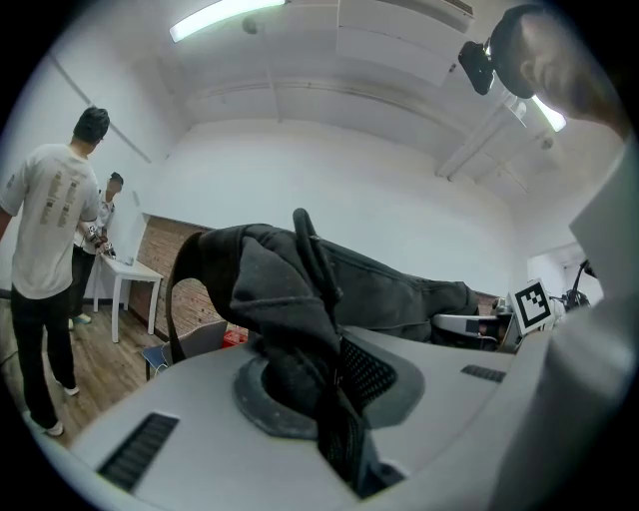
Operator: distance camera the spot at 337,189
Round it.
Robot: 4 ft
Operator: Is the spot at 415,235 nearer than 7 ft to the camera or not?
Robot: Yes
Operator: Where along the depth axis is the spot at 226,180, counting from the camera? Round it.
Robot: 4 ft
